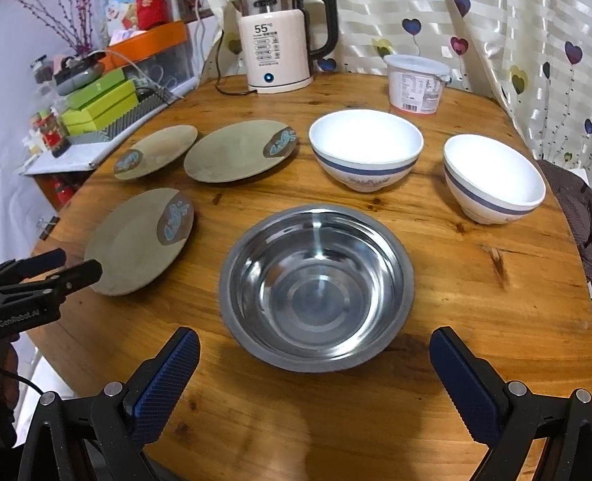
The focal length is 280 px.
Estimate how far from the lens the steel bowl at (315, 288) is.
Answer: 8.3 inches
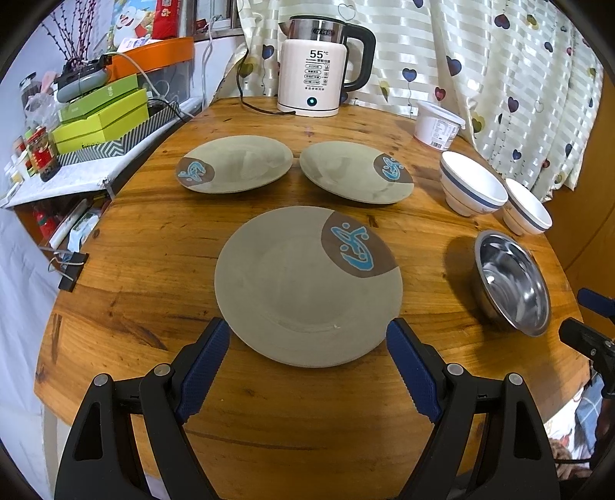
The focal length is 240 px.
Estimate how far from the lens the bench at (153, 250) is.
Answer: 7.7 inches
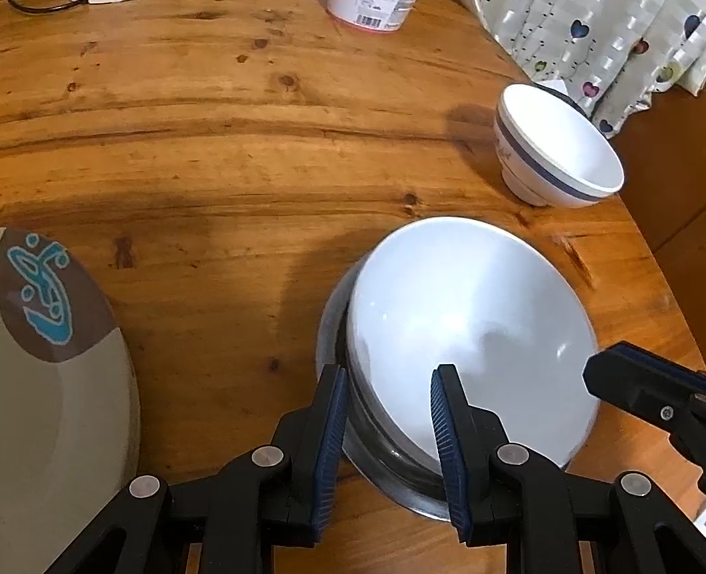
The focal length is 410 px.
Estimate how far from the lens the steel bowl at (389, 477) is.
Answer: 5.0 inches
